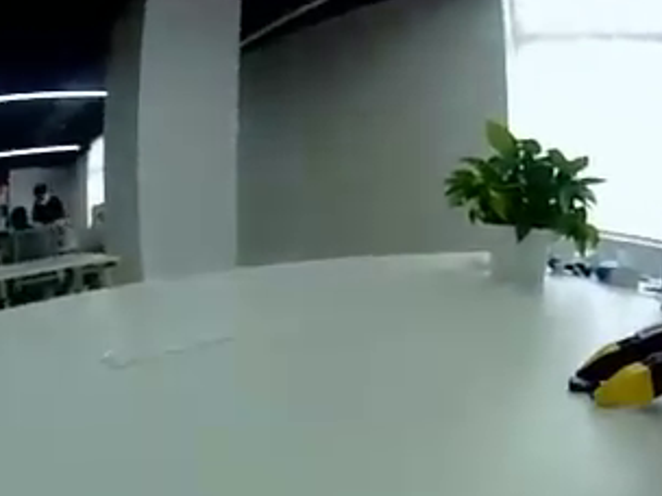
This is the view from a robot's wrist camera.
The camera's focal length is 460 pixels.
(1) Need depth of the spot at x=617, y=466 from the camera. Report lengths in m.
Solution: Roughly 0.218 m.
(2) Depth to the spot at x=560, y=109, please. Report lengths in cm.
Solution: 227.6 cm from the camera.
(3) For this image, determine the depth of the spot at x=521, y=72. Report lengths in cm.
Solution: 241.8 cm, roughly.
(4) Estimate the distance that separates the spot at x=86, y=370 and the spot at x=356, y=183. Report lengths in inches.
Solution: approx 118.0 in
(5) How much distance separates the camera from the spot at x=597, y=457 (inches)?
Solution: It's roughly 9.1 in from the lens.
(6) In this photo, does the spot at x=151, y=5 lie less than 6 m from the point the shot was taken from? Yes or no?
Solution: Yes.
